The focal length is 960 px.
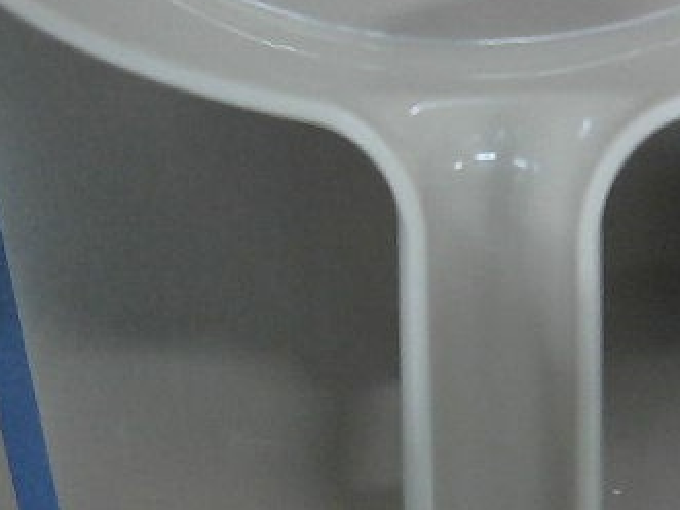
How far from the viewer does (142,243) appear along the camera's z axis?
0.720ft

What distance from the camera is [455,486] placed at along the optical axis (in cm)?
15.5

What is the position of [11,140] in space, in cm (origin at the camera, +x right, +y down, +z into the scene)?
(-7.0, -2.4, 21.7)

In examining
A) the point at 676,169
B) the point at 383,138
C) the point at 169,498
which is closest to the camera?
the point at 383,138

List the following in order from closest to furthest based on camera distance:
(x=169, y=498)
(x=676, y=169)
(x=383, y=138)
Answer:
(x=383, y=138)
(x=676, y=169)
(x=169, y=498)

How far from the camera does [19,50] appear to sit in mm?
212

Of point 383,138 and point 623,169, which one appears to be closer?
point 383,138

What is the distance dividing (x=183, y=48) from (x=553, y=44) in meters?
0.08

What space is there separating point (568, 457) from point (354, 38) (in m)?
0.10

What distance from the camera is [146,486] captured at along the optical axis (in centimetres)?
23.2

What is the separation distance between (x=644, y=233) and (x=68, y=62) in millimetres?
129

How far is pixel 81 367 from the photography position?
22.7cm

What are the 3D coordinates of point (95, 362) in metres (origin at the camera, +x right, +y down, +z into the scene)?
(-0.056, 0.025, 0.226)

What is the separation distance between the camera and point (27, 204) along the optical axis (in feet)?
0.72

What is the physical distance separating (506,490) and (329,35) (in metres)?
0.10

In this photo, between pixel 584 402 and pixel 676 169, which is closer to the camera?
pixel 584 402

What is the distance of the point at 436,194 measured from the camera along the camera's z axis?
157mm

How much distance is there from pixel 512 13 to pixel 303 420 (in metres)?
0.10

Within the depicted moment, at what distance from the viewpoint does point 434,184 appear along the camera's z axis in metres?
0.16

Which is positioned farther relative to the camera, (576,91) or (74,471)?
(74,471)

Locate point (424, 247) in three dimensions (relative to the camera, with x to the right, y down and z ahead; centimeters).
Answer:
(1.3, -0.1, 15.4)

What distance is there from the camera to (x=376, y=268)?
0.712 feet
